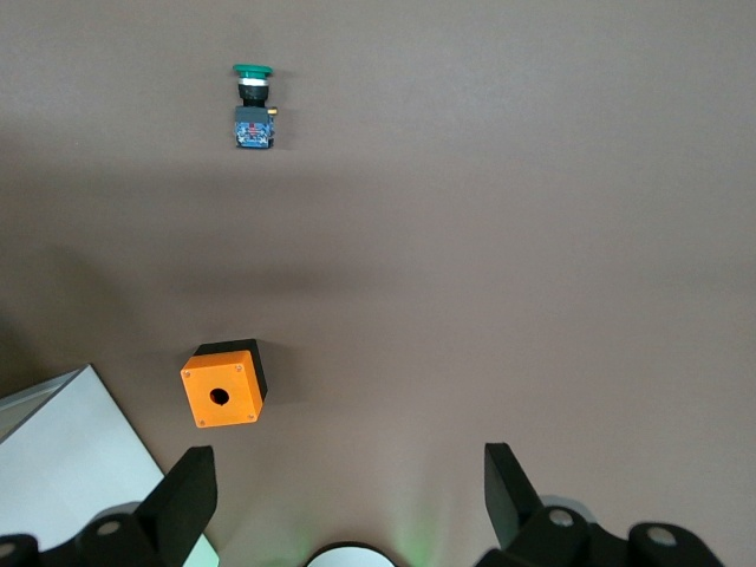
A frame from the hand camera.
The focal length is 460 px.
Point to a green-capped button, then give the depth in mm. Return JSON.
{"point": [251, 105], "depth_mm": 458}
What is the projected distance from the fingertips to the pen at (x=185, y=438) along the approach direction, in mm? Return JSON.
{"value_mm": null}
